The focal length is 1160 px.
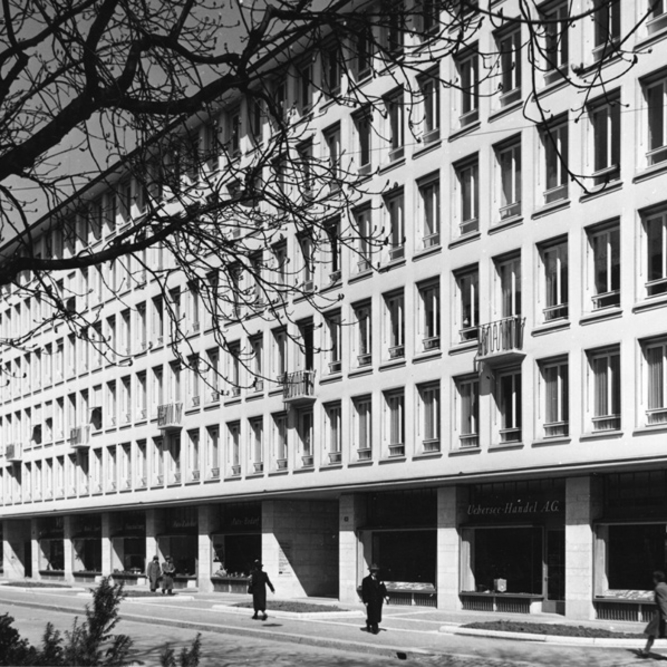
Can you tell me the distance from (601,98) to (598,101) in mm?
237

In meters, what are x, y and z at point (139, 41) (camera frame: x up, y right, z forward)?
(1.90, -1.26, 7.58)

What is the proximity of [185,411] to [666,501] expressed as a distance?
86.7 feet

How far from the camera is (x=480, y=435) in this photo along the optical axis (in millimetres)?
32281

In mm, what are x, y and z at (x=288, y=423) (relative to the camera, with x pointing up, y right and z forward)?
(-3238, -1628, 41969)

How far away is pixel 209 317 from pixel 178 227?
3825 centimetres

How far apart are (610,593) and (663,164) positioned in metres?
10.5

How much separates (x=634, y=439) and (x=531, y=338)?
15.1 ft

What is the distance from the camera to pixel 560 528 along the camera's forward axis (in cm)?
3083

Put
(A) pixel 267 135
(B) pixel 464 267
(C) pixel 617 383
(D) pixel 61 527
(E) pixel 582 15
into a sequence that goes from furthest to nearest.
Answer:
(D) pixel 61 527, (A) pixel 267 135, (B) pixel 464 267, (C) pixel 617 383, (E) pixel 582 15

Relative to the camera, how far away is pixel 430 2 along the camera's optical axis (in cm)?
736

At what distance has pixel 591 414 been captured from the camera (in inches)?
1131

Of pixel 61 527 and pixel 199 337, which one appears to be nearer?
pixel 199 337

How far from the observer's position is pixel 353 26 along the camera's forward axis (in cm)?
731

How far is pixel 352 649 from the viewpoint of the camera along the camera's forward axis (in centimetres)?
2177

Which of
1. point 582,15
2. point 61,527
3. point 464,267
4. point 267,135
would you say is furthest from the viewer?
point 61,527

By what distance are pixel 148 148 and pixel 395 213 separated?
27.7m

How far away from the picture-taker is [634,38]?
91.8ft

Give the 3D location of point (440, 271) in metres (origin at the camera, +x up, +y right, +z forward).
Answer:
(1.83, 3.16, 34.38)

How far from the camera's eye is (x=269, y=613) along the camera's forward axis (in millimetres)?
31188

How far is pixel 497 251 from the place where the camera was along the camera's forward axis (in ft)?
105

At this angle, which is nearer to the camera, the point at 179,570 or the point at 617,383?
the point at 617,383

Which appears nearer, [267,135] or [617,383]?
[617,383]
